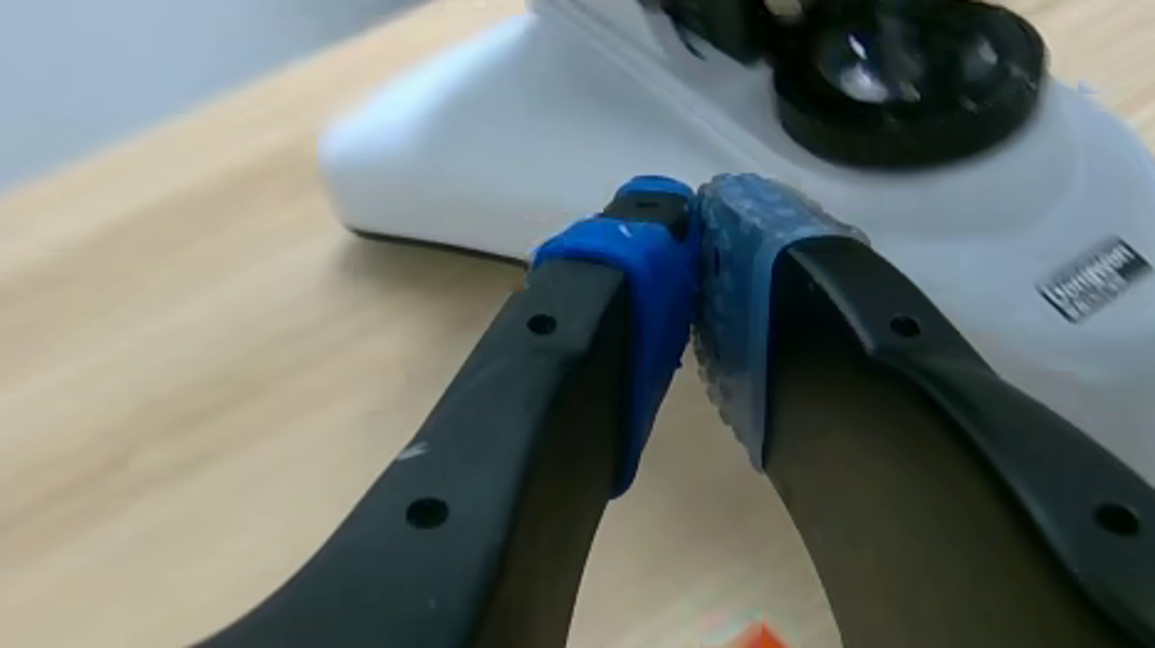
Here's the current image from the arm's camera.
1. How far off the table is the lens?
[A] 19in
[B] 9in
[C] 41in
B
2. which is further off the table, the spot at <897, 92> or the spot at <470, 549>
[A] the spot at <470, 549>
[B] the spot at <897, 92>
A
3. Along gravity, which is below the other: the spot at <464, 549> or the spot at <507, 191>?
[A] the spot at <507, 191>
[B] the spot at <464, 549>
A
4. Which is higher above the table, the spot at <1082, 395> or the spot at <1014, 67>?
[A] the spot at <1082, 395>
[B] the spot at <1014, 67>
B
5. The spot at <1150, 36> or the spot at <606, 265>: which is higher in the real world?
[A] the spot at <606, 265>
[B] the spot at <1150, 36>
A
